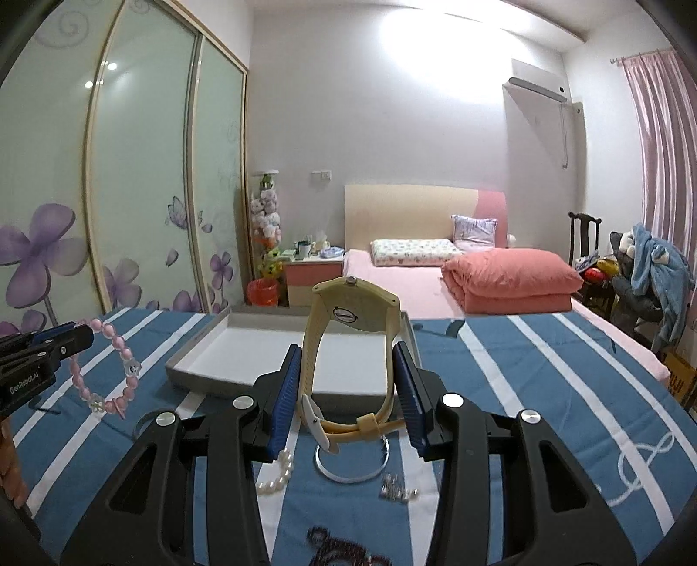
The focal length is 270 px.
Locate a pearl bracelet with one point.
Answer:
(275, 476)

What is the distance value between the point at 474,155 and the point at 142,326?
2.54m

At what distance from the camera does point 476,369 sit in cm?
32.9

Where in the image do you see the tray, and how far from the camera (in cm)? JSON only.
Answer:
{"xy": [209, 384], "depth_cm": 27.4}

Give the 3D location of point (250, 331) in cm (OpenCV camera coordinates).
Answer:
(-17.2, 8.6, 44.7)

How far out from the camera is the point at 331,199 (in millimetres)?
2201

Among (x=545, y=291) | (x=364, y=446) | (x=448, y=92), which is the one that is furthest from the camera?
(x=448, y=92)

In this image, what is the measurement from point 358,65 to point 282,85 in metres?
0.70

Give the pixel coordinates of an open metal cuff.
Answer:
[145,422]

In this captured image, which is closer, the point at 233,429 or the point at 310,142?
the point at 233,429

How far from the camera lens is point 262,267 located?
7.150 ft

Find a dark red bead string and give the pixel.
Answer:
(344,548)

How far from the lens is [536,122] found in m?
1.86

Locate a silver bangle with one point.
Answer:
(352, 464)

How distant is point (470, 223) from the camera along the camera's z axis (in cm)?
204.7

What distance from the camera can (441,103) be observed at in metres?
1.90

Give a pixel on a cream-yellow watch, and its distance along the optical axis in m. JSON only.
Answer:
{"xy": [352, 348], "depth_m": 0.399}

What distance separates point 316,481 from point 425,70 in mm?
2736

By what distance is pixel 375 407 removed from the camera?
259mm

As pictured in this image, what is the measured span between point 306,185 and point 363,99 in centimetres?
91.9

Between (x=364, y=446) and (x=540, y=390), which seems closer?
(x=364, y=446)

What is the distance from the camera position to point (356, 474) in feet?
0.64

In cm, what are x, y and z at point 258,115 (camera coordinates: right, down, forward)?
(-80.9, -150.3, 197.8)
